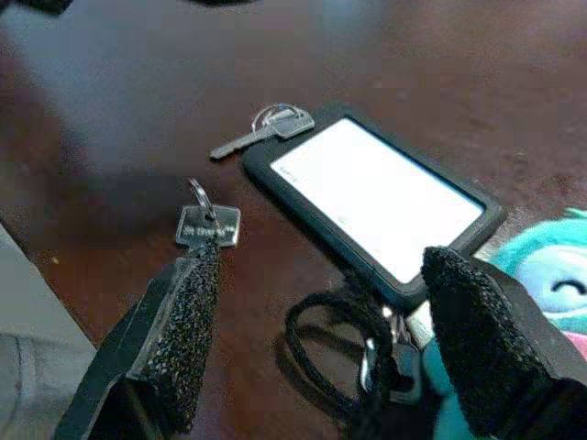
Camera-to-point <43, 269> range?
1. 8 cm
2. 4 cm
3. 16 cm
3.
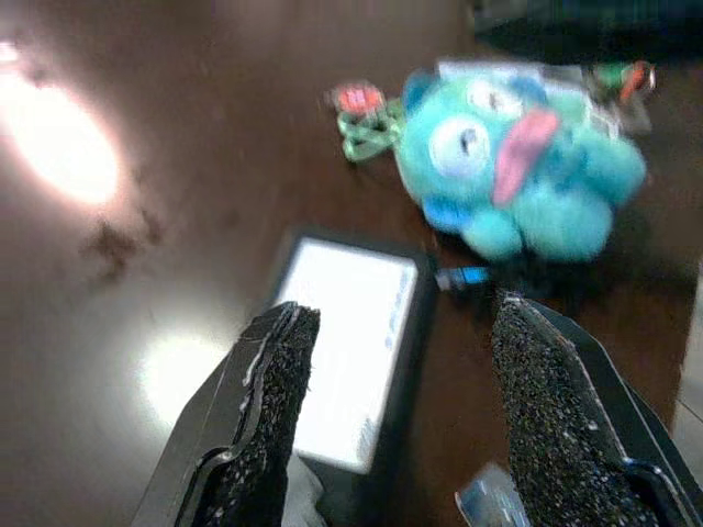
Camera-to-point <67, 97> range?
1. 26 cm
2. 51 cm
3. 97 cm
1.
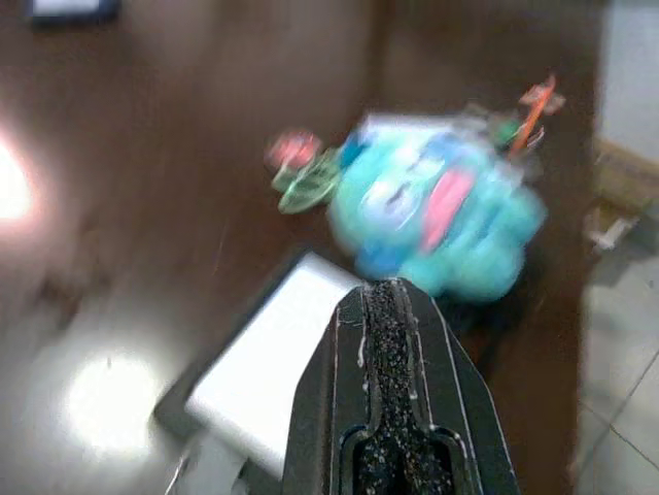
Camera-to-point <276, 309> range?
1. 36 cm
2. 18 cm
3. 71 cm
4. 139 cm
2.
